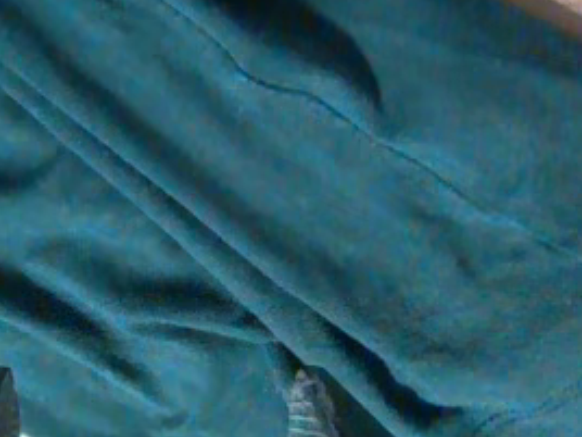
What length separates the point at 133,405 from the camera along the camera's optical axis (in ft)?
0.642

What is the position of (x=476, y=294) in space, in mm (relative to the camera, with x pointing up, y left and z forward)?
(-16, -40, 168)

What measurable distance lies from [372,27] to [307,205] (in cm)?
4.2

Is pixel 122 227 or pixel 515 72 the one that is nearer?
pixel 515 72

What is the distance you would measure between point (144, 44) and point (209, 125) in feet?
0.075

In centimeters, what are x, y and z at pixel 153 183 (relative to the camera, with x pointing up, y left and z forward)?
(0.8, 3.2, 16.2)

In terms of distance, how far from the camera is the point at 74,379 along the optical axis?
19.5cm

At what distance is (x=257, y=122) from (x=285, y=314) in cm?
4.8

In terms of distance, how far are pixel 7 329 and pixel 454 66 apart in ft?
0.435

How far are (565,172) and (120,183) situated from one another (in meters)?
0.094

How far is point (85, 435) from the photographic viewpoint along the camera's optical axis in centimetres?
20.4

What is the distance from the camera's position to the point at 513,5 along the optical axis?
147 mm

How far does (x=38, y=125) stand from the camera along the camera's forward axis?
15.9 cm

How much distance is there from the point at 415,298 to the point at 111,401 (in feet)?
0.291

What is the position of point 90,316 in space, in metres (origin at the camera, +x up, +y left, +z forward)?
(-0.026, 0.053, 0.183)

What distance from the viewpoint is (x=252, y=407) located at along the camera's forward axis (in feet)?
0.631

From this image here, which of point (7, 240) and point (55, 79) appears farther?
point (7, 240)

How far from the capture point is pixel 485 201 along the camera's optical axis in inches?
6.19

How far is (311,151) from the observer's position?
156mm

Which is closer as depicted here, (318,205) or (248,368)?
(318,205)

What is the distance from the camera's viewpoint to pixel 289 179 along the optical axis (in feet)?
0.525
